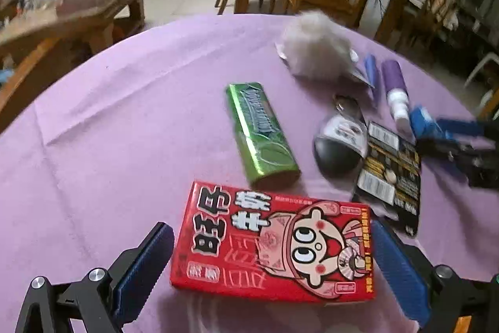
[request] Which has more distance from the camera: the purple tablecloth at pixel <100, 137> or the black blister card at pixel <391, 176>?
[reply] From the camera's viewpoint, the farther of the black blister card at pixel <391, 176> and the purple tablecloth at pixel <100, 137> is the black blister card.
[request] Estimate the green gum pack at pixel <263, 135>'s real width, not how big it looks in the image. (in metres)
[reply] Edge to edge, the green gum pack at pixel <263, 135> spans 0.032 metres.
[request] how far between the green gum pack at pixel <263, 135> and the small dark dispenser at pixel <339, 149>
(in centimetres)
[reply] The small dark dispenser at pixel <339, 149> lies at a distance from the green gum pack at pixel <263, 135> of about 5.6 centimetres.
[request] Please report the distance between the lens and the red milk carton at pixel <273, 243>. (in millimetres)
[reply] Seen from the camera, the red milk carton at pixel <273, 243> lies at a depth of 107 millimetres.
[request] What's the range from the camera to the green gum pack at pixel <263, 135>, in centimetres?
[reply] Looking through the camera, the green gum pack at pixel <263, 135> is about 16.0 centimetres away.
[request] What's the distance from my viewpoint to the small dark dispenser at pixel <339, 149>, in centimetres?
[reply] From where the picture was taken, the small dark dispenser at pixel <339, 149> is about 17.0 centimetres away.
